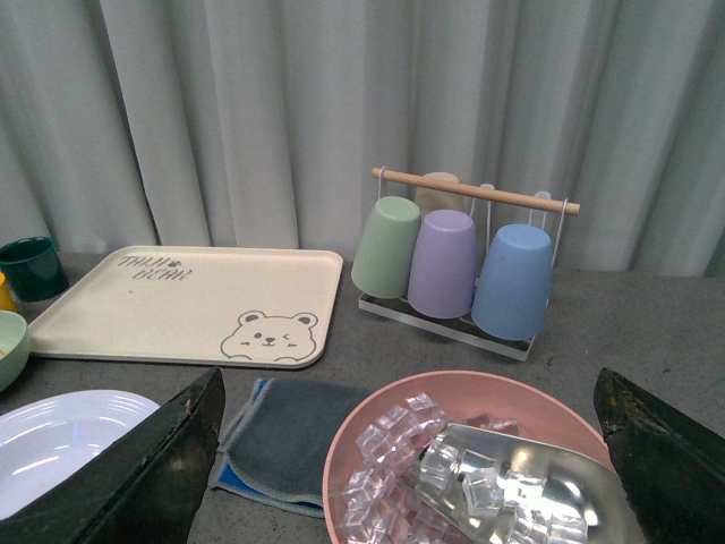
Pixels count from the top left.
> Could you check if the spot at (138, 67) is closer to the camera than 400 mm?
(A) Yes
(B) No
B
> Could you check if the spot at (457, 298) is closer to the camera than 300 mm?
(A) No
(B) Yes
A
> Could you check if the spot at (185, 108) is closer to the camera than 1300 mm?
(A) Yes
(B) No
A
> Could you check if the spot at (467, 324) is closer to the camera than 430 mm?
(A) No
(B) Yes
A
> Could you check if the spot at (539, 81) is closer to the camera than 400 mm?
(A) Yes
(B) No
B
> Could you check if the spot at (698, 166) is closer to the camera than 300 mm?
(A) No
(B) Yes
A
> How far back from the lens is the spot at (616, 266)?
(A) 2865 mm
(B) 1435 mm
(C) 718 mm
C
